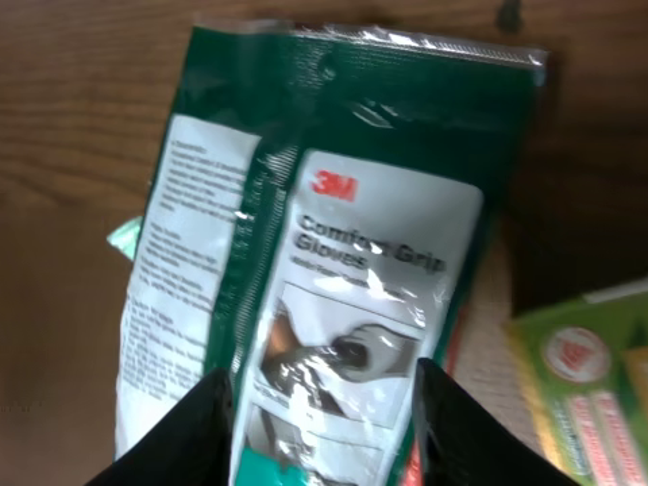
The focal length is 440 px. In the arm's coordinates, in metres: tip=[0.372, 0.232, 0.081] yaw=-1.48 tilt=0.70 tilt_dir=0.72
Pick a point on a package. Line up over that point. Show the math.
Package: pixel (346, 127)
Going straight down, the gripper lands at: (380, 368)
Error right in the picture ≈ -0.008 m
Error up in the picture ≈ 0.077 m
Picture right, in the arm's axes = (cos(yaw), sin(yaw)) = (cos(-1.48), sin(-1.48)) = (0.091, -0.996)
Picture up, in the arm's axes = (-sin(yaw), cos(yaw)) = (0.996, 0.091)
Move = error right · picture right + error up · picture up = -0.008 · (0.091, -0.996) + 0.077 · (0.996, 0.091) = (0.076, 0.015) m
New position = tip + move = (0.372, 0.232) + (0.076, 0.015) = (0.448, 0.247) m
Distance to move = √(0.076² + 0.015²) = 0.077 m
Lined up before moving (within 0.02 m)? 0.077 ≥ 0.02, so no
